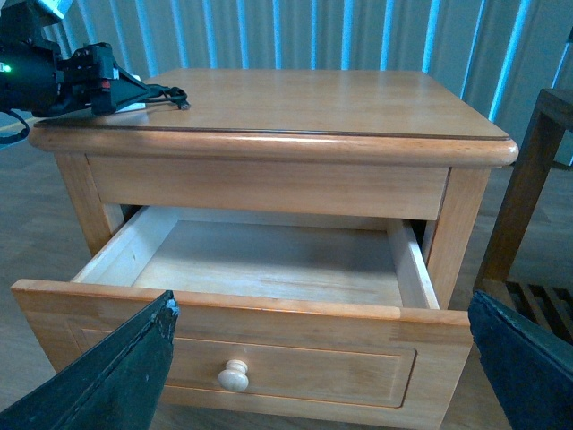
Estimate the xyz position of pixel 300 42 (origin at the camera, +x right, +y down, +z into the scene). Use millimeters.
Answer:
(56, -732, 1470)

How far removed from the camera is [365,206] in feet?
1.197

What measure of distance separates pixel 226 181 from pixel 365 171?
13.9cm

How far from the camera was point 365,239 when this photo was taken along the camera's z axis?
20.58 inches

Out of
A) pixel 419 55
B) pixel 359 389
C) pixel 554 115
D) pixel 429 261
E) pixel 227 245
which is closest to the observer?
pixel 359 389

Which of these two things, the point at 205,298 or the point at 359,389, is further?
the point at 359,389

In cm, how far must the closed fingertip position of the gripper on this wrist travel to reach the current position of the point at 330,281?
35.6

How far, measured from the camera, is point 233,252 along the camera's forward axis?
0.501 meters

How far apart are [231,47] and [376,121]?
138.2 cm

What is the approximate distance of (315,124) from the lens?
1.146 feet

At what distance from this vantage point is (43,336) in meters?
0.313

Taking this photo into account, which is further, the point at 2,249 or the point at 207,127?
the point at 2,249

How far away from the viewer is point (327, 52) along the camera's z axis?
1.470m

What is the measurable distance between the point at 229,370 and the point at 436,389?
171mm

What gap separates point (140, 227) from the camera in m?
0.444

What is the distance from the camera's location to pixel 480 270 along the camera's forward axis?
2.726ft

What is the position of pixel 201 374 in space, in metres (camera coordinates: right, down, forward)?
(-0.075, 0.138, 0.315)

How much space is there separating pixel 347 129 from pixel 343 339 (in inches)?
7.33

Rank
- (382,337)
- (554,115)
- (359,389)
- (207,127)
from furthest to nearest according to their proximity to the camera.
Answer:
1. (554,115)
2. (207,127)
3. (359,389)
4. (382,337)

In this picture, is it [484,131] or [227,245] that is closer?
[484,131]

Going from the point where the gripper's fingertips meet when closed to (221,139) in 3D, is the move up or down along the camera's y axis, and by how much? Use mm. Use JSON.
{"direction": "up", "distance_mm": 97}

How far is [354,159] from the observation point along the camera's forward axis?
12.95 inches

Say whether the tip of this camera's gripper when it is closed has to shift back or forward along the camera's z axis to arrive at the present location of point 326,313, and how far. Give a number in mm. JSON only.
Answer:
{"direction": "forward", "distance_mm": 161}

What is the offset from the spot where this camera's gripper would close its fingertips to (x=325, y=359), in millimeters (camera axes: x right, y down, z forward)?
(23, 91, 186)

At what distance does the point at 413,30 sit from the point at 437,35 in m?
0.097

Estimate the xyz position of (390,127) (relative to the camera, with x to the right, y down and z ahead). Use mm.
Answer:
(98, -87, 336)

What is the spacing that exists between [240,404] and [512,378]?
0.981 ft
